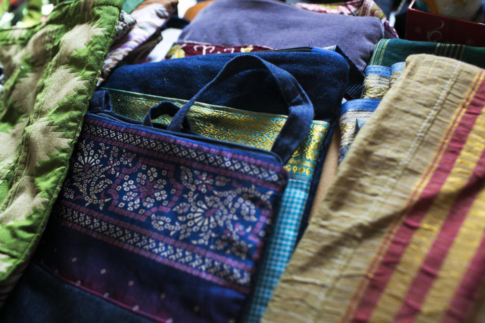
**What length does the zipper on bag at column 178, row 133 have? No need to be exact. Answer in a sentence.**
At its longest, the zipper on bag at column 178, row 133 measures roughly 9 inches.

